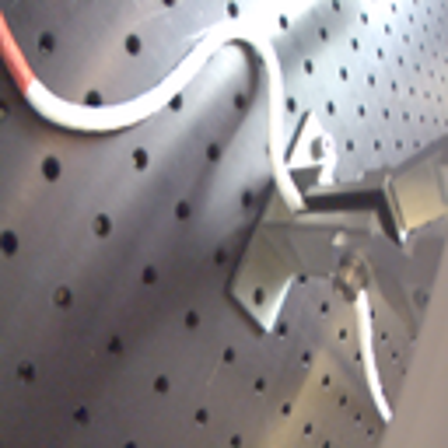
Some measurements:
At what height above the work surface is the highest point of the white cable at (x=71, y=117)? 2.3 cm
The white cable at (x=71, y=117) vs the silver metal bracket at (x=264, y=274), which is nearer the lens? The white cable
